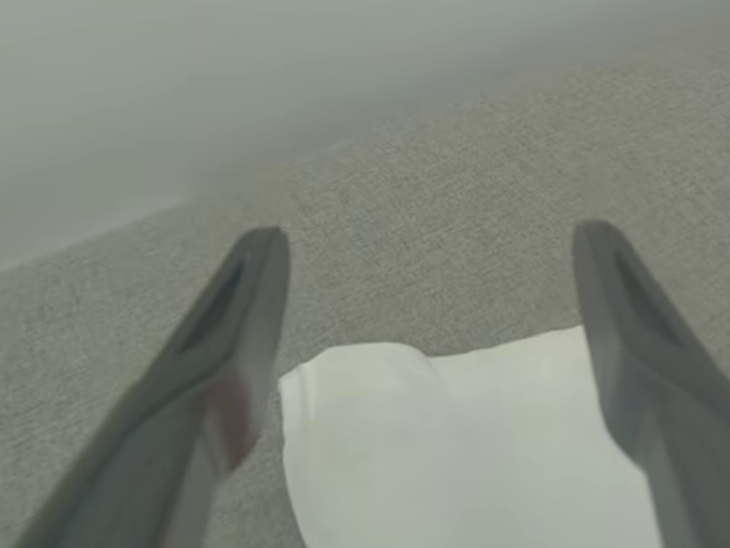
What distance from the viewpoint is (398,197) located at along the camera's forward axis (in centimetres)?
30.9

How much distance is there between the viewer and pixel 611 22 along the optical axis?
1.840 ft

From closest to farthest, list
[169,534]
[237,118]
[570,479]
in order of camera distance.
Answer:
[169,534] → [570,479] → [237,118]

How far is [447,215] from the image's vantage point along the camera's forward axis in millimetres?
297

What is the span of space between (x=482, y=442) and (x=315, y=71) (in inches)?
12.92

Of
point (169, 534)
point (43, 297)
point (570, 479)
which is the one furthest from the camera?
point (43, 297)

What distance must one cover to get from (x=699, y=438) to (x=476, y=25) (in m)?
0.486

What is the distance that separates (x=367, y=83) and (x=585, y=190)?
256mm

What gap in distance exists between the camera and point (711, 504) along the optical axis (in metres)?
0.064

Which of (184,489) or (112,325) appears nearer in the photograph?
(184,489)

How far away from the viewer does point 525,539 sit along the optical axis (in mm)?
211

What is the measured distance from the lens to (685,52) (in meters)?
0.357

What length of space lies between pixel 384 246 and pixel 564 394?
3.78 inches

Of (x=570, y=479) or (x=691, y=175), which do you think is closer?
(x=570, y=479)

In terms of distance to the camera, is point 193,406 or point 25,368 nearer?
point 193,406

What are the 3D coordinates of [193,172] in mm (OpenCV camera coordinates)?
(-115, -70, 505)

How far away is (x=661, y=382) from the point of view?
7.5 cm

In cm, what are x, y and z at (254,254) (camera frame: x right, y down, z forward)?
(-1.4, -0.3, 9.9)

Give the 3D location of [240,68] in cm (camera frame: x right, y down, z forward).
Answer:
(-7.9, -13.2, 46.3)

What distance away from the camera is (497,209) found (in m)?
0.295

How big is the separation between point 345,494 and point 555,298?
10.1 cm

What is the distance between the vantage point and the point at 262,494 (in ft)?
0.755

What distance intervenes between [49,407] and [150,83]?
0.804ft
